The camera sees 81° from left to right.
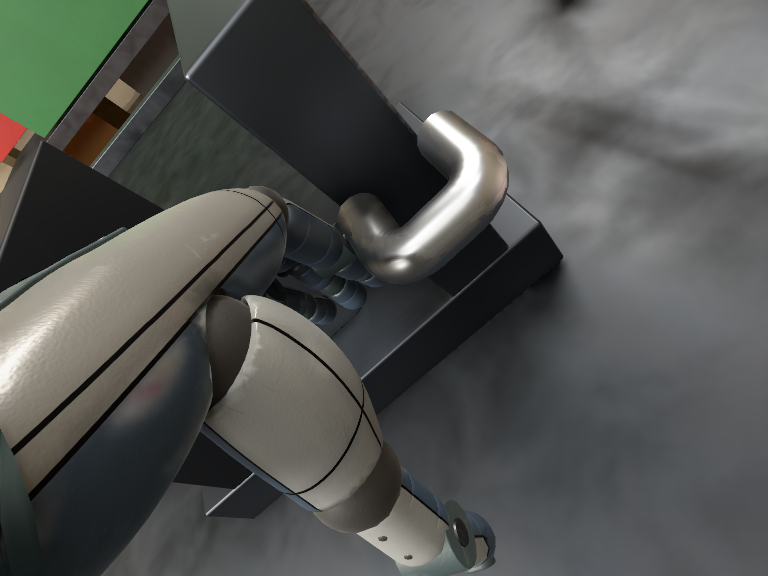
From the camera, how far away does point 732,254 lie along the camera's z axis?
205 mm

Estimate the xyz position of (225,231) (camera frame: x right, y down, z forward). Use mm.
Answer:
(-34, -12, 95)

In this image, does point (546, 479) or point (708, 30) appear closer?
point (546, 479)

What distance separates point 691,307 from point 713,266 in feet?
0.073

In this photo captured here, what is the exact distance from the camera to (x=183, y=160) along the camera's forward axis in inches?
28.54

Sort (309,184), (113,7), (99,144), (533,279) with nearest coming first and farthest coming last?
(533,279)
(309,184)
(113,7)
(99,144)

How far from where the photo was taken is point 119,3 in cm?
157.6

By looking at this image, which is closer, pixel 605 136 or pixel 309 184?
pixel 605 136

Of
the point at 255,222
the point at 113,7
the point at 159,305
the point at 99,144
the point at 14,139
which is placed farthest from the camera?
the point at 99,144

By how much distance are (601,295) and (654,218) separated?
49 millimetres

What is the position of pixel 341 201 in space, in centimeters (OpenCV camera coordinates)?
(-1.6, -3.3, 17.2)

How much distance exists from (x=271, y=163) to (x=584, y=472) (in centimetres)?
45.7

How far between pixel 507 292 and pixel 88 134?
237.4cm

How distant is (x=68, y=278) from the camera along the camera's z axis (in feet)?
0.226

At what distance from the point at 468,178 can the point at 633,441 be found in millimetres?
148

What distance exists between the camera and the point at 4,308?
0.064 metres

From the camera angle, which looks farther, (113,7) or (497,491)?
(113,7)

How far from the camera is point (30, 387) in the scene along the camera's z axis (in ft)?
0.172

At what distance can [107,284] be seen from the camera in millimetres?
68

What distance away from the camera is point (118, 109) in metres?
2.228

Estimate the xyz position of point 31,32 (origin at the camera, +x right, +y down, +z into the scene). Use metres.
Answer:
(-1.213, -0.879, 1.537)

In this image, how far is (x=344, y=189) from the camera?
6.67 inches

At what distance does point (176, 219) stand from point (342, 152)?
0.265 feet
